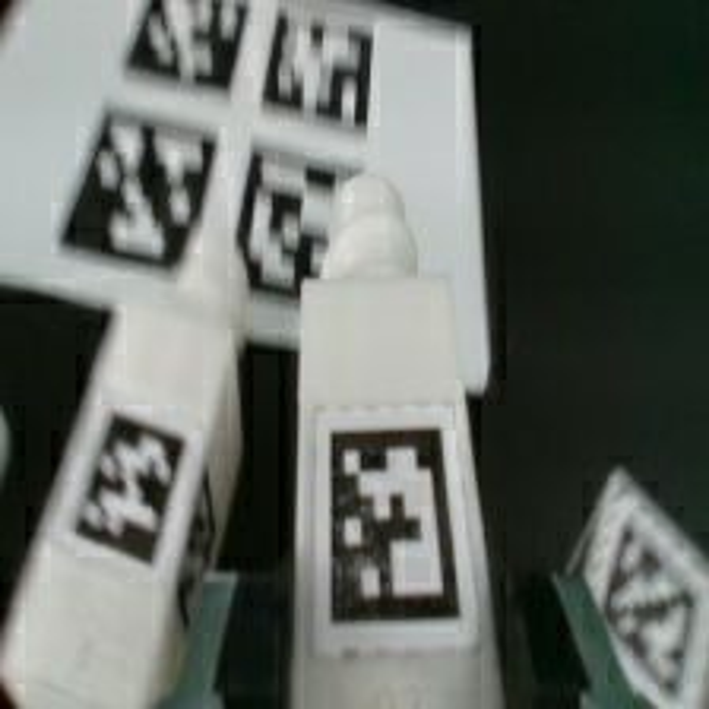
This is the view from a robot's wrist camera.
depth check: the marker board near [223, 128] vs the surface at [675, 83], which is farther
the surface at [675, 83]
depth check: the surface at [93, 470] vs the surface at [109, 292], which is farther
the surface at [109, 292]
depth check: the surface at [381, 125] vs the surface at [511, 542], which is farther
the surface at [381, 125]
depth check: the surface at [150, 371] vs the surface at [587, 77], which is farther
the surface at [587, 77]
Estimate the distance that separates the marker board near [223, 128] and the surface at [675, 83]. (in inches)
9.6 inches
